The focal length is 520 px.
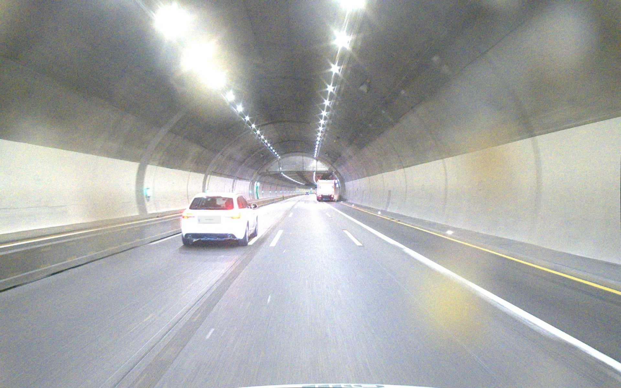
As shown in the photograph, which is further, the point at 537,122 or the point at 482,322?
the point at 537,122

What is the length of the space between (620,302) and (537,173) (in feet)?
27.9

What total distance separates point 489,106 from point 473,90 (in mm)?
766

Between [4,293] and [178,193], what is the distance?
112 feet

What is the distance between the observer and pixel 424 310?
6903 mm

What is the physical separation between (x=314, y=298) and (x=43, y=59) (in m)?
13.4

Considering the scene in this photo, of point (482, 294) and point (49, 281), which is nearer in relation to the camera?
point (482, 294)

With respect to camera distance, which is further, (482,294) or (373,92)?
(373,92)

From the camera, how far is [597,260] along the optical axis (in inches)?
440

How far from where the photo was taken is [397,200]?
126ft

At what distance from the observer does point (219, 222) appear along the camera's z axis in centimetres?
1301

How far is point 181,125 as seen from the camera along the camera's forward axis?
110 ft

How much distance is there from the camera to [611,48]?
34.2 feet

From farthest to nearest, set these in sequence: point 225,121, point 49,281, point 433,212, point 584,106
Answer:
point 225,121, point 433,212, point 584,106, point 49,281

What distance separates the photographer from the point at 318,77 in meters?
30.3

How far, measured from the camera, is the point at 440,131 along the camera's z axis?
2390 centimetres

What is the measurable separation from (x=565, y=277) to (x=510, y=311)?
347cm

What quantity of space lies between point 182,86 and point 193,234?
16.0 meters

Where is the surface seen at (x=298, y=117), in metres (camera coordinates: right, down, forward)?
(-1.65, -6.53, 48.92)

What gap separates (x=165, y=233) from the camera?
16.8 metres

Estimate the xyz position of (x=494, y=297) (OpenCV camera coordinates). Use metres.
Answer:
(2.64, 1.51, 7.72)

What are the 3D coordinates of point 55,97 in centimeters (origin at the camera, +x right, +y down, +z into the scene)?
(-923, -317, 1852)

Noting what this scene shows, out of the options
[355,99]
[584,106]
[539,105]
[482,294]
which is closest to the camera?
[482,294]
